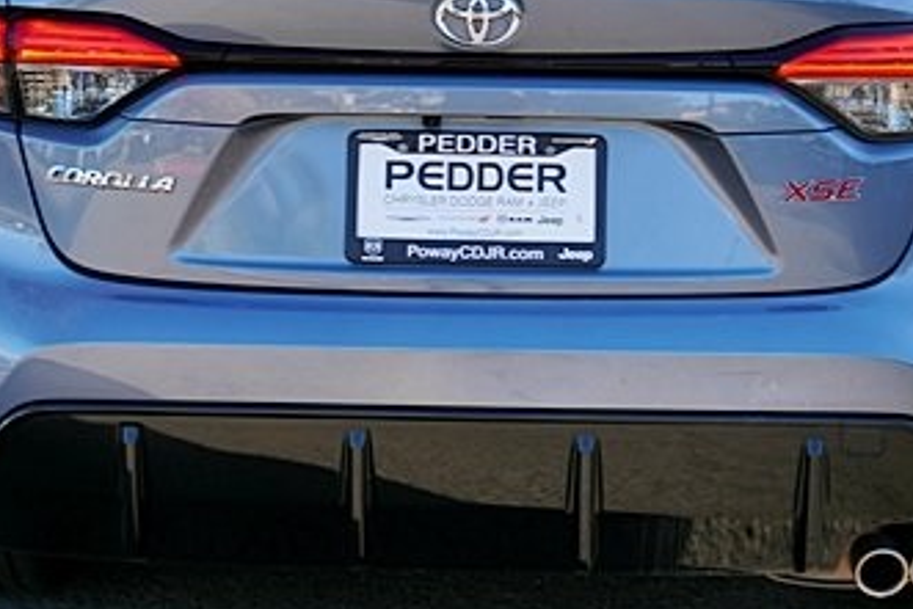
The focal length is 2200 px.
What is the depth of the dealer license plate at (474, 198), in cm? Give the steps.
Edge pixels: (346, 196), (606, 201)
Actual size: about 31.2 cm
Size in pixels = sqrt((606 - 346)^2 + (201 - 196)^2) = 260 px
Distance from the camera = focal length * actual size / size in pixels = 2200 * 31.2 / 260 = 264.0 cm
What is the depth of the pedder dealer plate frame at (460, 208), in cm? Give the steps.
Edge pixels: (347, 196), (605, 201)
Actual size: about 31.0 cm
Size in pixels = sqrt((605 - 347)^2 + (201 - 196)^2) = 258 px
Distance from the camera = focal length * actual size / size in pixels = 2200 * 31.0 / 258 = 264.3 cm
